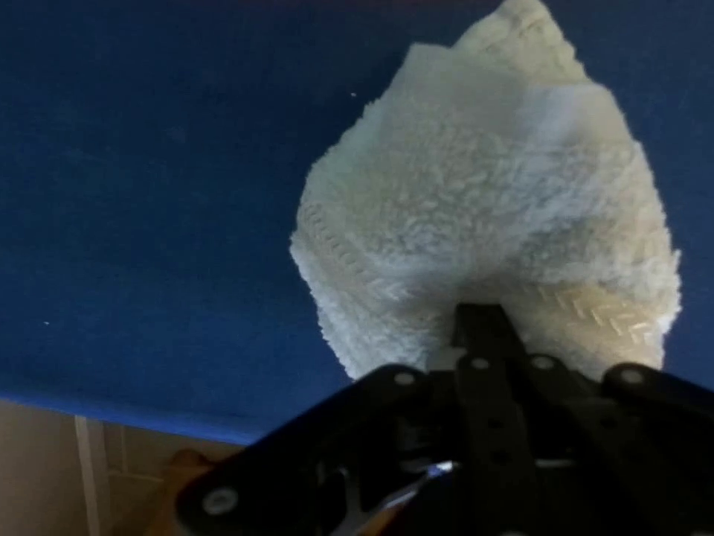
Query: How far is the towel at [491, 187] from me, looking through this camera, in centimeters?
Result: 14.8 cm.
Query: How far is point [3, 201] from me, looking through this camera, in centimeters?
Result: 28.7 cm.
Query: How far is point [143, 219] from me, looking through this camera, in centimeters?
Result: 28.3 cm.
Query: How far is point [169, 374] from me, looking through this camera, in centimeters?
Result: 31.6 cm.
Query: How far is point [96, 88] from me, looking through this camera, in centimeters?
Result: 26.0 cm.
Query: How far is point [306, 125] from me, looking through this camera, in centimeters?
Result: 25.4 cm.
